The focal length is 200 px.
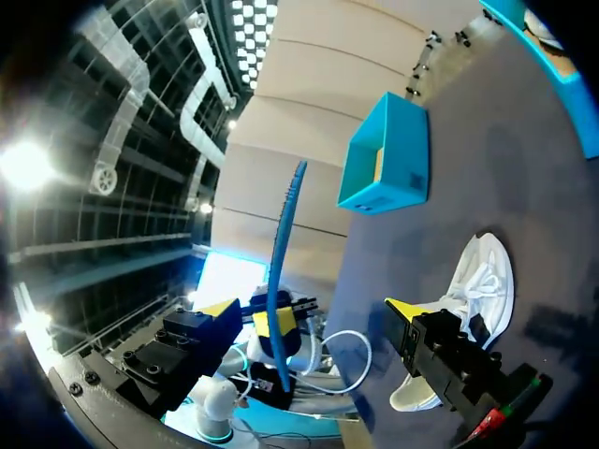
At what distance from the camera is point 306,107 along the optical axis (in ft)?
6.441

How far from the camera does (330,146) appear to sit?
1881 mm

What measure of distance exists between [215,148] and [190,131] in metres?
1.419

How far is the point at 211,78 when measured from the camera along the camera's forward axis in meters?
4.128

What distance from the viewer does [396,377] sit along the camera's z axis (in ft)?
1.109

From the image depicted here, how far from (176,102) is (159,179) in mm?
2260

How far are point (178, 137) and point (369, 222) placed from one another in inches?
244.45

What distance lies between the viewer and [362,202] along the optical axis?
600mm

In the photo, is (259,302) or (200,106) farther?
(200,106)

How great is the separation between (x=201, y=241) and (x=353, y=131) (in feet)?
21.592

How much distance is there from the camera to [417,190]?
0.419m

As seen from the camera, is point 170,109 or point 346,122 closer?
point 346,122

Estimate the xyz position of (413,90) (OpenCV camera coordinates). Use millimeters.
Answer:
(1228, -1712, 1720)

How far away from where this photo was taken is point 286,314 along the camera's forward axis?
0.207 meters

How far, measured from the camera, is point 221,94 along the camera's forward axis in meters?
4.991

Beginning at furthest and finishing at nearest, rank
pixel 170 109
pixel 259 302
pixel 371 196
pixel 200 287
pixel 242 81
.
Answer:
pixel 242 81 → pixel 170 109 → pixel 200 287 → pixel 371 196 → pixel 259 302

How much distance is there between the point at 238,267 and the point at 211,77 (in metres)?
6.089

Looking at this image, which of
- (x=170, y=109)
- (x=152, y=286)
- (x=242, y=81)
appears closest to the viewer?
(x=170, y=109)

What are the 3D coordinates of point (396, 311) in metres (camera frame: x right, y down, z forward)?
(0.045, 0.043, 0.093)

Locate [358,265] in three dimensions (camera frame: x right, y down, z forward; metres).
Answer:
(0.187, 0.140, 0.772)

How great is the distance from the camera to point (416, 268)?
0.418 meters

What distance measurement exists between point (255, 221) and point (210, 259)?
24.25 inches

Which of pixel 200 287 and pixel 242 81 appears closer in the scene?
pixel 200 287
